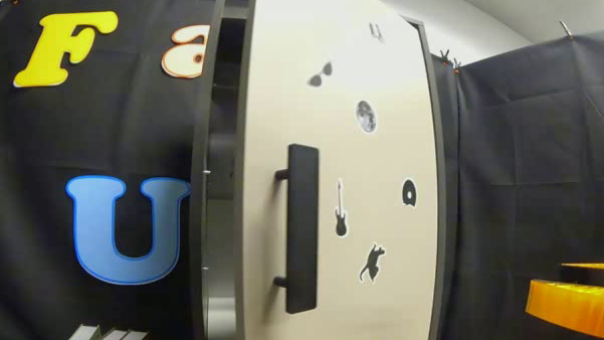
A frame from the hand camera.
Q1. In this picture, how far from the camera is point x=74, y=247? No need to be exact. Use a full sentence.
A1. By my estimate, point x=74, y=247 is 66 centimetres from the camera.

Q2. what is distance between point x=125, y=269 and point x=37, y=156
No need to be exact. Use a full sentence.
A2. The actual distance between point x=125, y=269 and point x=37, y=156 is close to 43 centimetres.

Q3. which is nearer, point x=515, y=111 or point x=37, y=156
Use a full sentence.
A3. The nearer to the camera, of point x=515, y=111 and point x=37, y=156, is point x=37, y=156.

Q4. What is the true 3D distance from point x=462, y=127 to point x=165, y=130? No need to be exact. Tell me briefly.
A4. Straight-line distance, point x=462, y=127 to point x=165, y=130: 115 centimetres.

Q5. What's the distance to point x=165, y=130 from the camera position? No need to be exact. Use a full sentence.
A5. Point x=165, y=130 has a depth from the camera of 84 centimetres.

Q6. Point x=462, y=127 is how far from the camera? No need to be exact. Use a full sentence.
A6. From the lens, point x=462, y=127 is about 126 centimetres away.

